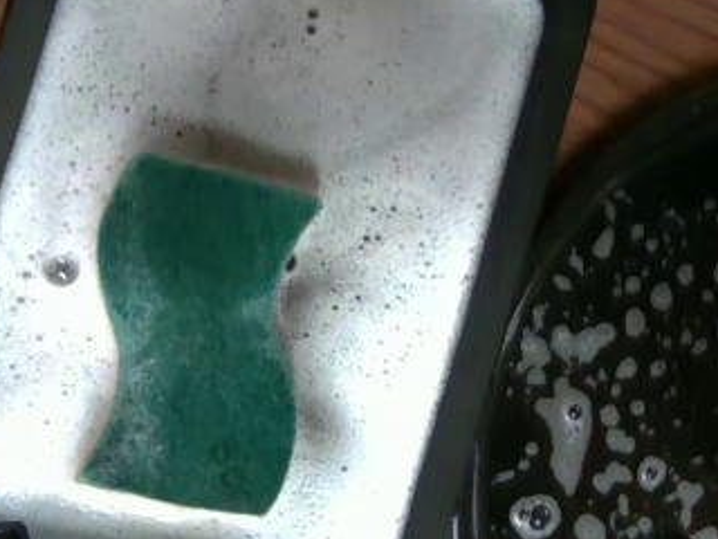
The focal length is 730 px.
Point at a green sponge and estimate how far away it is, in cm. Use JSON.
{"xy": [203, 227], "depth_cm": 25.4}
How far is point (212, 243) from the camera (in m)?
0.254
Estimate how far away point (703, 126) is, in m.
0.310
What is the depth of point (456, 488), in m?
0.285
